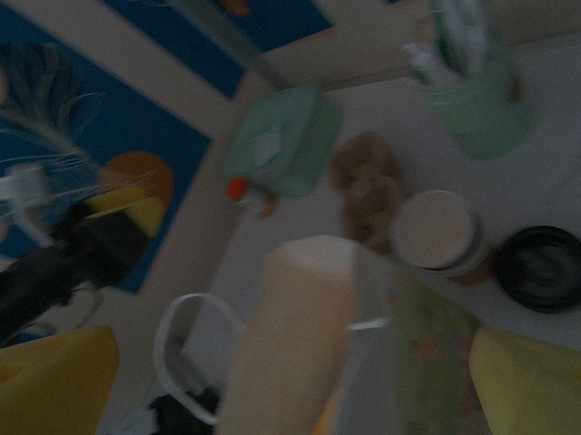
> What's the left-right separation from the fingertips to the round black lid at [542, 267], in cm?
Approximately 27.0 centimetres right.
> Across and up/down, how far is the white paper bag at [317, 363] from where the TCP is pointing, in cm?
The move is 2.2 centimetres right and 17.5 centimetres down.
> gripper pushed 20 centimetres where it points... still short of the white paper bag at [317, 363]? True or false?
False.
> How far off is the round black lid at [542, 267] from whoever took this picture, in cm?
The round black lid at [542, 267] sits about 38.2 centimetres away.
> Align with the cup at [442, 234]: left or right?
Right, that's it.
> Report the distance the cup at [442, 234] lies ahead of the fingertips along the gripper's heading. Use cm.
Something like 25.8 centimetres.
